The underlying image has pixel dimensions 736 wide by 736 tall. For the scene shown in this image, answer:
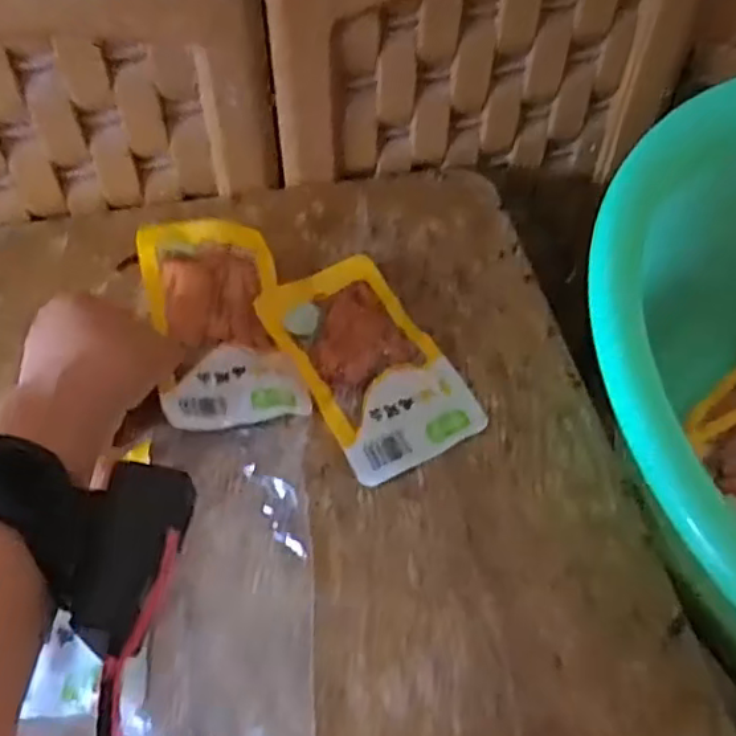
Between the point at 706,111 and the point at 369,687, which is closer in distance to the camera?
the point at 369,687

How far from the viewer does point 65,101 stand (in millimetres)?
475

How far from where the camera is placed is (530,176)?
0.614m

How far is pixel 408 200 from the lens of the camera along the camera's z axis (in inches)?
21.43

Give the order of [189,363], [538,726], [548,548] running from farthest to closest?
[189,363] → [548,548] → [538,726]

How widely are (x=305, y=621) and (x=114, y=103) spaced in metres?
0.331

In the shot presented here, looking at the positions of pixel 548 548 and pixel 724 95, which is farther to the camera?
pixel 724 95

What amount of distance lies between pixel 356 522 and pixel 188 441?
101 mm

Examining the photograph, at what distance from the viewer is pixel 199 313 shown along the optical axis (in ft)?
1.506

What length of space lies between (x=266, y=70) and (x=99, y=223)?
157 mm

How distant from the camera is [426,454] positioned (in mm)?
427

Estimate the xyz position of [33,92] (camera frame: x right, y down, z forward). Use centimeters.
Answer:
(-20.0, -16.5, 46.6)

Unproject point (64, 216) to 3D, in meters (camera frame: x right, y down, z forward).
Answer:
(-0.211, -0.105, 0.542)

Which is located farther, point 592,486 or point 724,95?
point 724,95

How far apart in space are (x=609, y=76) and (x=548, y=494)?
30.8 centimetres

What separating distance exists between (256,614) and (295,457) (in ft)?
0.287

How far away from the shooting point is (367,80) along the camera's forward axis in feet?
1.662

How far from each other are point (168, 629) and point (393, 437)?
0.150 meters

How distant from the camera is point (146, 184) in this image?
0.542m

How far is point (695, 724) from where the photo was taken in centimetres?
35.2

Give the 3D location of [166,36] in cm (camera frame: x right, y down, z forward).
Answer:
(-11.7, -19.2, 45.2)

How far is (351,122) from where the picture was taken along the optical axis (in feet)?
1.737

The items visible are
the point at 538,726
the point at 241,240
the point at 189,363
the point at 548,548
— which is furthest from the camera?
the point at 241,240
